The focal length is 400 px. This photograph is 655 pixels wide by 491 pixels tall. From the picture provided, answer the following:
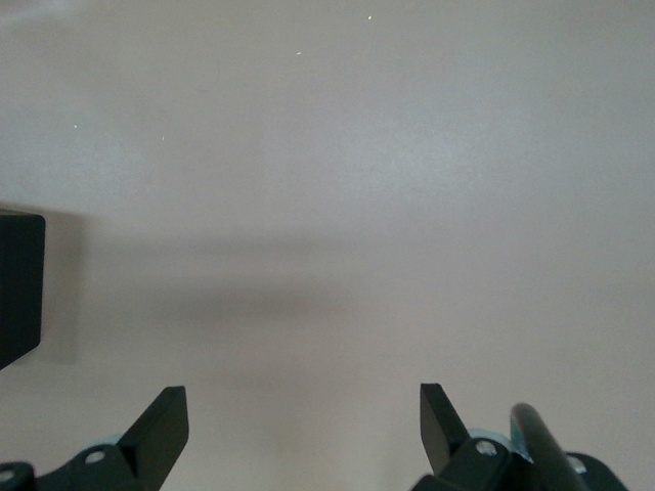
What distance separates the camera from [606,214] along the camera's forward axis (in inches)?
23.41

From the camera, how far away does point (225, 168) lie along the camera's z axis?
2.005ft

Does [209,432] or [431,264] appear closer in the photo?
[431,264]

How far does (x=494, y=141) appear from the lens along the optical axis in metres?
0.59

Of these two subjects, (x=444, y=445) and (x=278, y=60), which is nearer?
(x=444, y=445)

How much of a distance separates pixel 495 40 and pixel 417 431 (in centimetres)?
62.0

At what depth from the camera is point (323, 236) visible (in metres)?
0.62

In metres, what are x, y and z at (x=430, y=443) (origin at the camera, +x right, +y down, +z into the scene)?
(0.033, 0.066, 0.131)

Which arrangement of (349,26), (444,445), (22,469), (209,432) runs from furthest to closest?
(209,432), (349,26), (444,445), (22,469)

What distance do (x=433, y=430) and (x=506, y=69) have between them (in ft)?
1.93

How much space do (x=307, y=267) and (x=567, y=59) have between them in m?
0.49

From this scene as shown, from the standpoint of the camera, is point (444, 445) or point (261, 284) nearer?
point (444, 445)

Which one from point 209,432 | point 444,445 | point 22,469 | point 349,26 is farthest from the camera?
point 209,432

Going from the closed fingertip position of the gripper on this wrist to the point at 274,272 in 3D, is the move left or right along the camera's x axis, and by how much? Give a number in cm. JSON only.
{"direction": "left", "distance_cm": 7.7}

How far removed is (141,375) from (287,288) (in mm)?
295

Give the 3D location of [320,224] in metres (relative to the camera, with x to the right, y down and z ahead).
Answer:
(-0.014, -0.035, 0.616)

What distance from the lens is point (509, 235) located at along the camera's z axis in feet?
1.99

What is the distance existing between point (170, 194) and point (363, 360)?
0.41 metres

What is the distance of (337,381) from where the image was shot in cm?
65.0

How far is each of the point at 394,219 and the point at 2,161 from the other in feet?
2.06

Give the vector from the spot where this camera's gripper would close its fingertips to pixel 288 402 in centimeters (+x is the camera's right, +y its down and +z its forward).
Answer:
(-5.9, 20.0, 49.6)

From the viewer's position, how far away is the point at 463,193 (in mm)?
600

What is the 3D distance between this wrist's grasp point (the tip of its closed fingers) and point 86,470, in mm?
82

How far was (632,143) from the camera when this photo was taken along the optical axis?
57.9 cm

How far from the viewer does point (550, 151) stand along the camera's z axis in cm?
58.6

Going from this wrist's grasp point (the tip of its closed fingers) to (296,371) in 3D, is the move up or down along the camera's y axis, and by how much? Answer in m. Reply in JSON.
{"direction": "down", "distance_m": 0.146}

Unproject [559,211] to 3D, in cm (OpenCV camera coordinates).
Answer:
(34.8, -5.5, 59.7)
